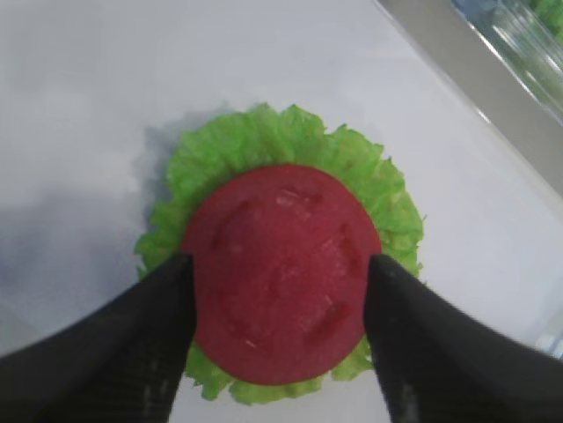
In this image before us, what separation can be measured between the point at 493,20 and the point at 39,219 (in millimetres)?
203

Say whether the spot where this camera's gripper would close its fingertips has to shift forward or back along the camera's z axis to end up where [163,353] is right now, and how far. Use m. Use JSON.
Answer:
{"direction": "back", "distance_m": 0.028}

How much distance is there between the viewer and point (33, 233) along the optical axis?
0.549 ft

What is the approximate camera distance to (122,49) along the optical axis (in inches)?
6.79

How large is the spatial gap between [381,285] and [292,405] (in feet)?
0.394

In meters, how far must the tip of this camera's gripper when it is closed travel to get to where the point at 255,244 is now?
0.024

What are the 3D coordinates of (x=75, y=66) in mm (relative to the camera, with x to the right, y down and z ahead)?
(-81, -51, 168)

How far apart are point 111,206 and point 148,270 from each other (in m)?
0.035

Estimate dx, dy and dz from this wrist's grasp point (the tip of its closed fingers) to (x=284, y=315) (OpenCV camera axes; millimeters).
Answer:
(1, 14, 21)

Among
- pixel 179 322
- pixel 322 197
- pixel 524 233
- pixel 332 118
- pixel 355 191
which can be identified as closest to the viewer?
pixel 179 322

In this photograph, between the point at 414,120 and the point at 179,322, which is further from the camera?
the point at 414,120

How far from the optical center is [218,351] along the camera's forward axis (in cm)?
14.5

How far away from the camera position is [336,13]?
19.6cm

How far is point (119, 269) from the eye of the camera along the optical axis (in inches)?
6.91

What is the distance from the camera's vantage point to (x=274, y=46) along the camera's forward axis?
18.9 cm

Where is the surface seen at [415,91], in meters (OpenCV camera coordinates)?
(0.064, -0.052, 0.209)

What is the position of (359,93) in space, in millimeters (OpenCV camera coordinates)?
(35, -49, 201)

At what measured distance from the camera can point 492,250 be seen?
0.224m

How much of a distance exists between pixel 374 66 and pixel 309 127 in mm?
56

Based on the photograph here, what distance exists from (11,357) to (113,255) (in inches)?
4.42

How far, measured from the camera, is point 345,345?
15.4 centimetres

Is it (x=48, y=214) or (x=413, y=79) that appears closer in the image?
(x=48, y=214)

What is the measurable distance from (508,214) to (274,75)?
0.141 m

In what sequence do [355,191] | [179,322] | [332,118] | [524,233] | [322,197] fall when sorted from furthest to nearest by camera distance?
[524,233], [332,118], [355,191], [322,197], [179,322]

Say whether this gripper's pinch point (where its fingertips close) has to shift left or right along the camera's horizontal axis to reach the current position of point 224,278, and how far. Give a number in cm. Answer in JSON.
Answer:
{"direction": "left", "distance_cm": 1.9}

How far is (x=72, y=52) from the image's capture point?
0.551ft
